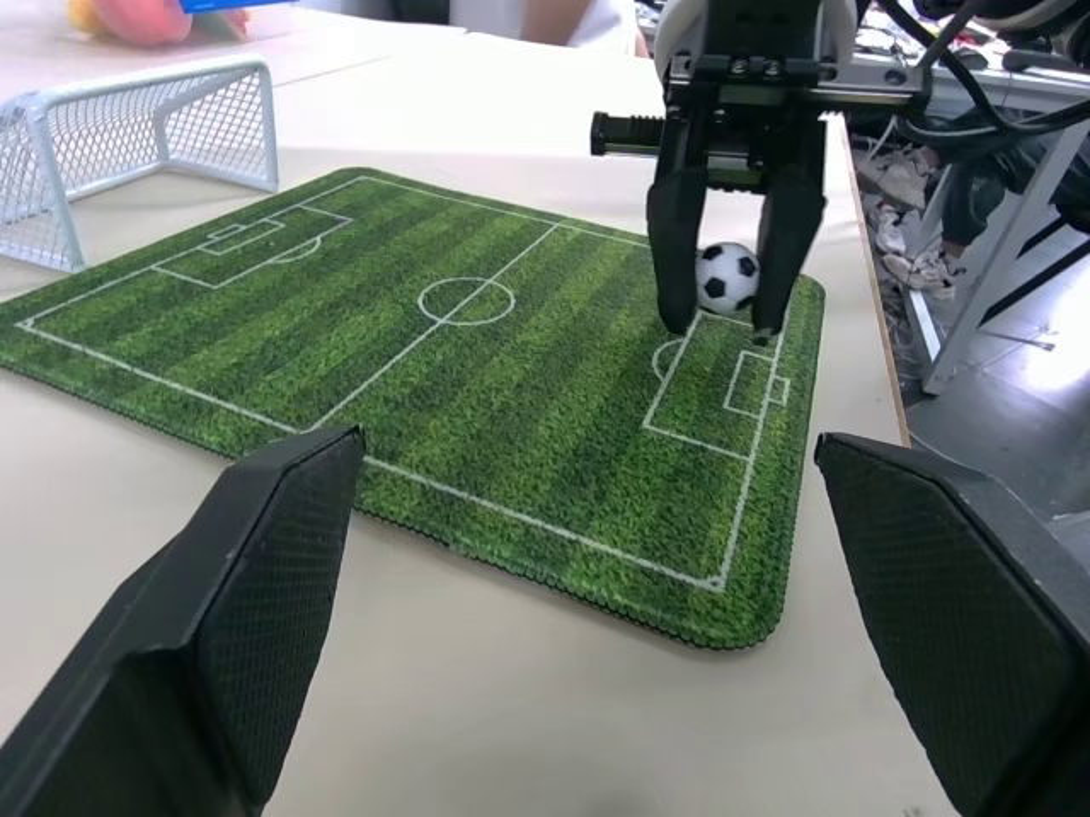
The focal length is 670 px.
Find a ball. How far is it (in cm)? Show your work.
Position in the image: (728, 276)
Endpoints: (727, 242), (727, 315)
Size in the image = 315 - 242 = 73 px
Physical size: about 2.5 cm
Depth = focal length * physical size / size in the image = 670 * 2.5 / 73 = 22.9 cm
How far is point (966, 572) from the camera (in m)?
0.068
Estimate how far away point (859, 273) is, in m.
0.328
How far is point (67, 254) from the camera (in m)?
0.238
